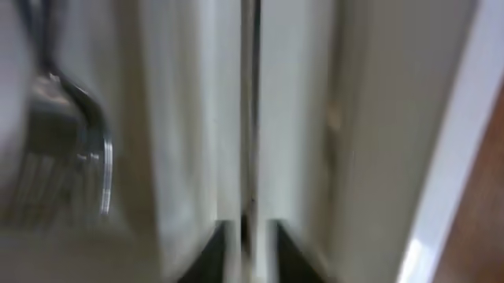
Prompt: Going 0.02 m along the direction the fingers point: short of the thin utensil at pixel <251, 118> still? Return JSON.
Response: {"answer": true}

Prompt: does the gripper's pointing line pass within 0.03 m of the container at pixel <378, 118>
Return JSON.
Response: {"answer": false}

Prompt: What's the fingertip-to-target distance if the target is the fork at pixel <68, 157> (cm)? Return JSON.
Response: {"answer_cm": 9.9}

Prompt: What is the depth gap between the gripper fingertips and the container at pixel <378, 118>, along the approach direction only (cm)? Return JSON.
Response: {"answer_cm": 5.7}

